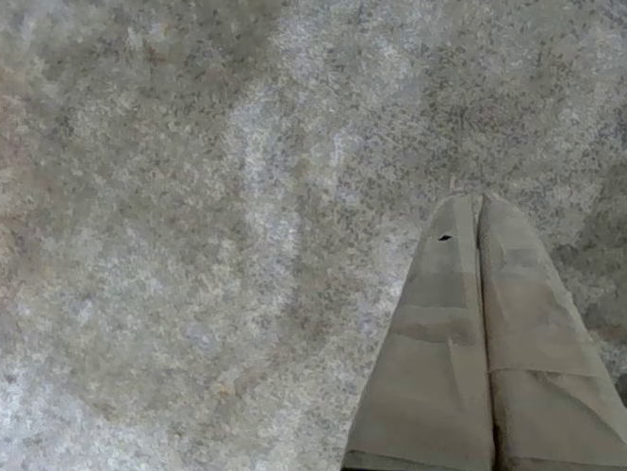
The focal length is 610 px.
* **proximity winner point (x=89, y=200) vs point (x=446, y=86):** point (x=446, y=86)
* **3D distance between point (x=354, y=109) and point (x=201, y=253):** 16.9 cm
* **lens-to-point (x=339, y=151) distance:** 46.6 cm
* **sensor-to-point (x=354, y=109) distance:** 45.6 cm
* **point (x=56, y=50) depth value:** 48.8 cm
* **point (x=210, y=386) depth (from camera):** 54.1 cm
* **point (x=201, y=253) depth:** 50.9 cm
